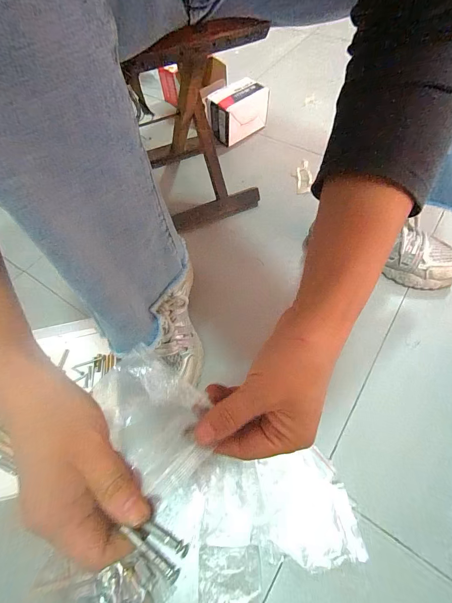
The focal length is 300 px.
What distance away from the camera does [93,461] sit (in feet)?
0.546

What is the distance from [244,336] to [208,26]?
1.357 feet

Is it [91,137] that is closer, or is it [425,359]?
[91,137]

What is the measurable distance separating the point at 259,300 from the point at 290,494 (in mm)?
290

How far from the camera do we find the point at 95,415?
0.181 metres

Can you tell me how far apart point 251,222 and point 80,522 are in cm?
54.1

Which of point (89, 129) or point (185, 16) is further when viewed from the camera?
point (185, 16)

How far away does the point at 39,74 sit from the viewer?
0.130 metres

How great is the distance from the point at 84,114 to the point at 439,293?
0.548 metres

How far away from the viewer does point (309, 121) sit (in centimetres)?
78.0

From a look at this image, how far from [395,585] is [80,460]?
0.371 metres

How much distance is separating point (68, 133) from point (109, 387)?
0.536 ft

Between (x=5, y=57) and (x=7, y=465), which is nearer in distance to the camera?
(x=5, y=57)

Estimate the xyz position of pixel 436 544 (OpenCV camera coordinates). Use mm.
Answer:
(236, 272, 331)

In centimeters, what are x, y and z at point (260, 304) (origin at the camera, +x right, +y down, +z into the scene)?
(6.2, 0.5, 52.3)

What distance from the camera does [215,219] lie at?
23.11 inches

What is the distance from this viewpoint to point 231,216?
0.597 metres

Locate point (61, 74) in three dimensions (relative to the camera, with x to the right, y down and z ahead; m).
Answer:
(-0.076, -0.105, 0.136)

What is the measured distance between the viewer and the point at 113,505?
16.3 centimetres

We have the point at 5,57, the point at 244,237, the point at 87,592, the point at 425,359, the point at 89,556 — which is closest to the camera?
the point at 5,57

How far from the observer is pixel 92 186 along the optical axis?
0.601 feet

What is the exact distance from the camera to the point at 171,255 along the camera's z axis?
1.017 feet

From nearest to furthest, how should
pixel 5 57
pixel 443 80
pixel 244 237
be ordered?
pixel 5 57, pixel 443 80, pixel 244 237
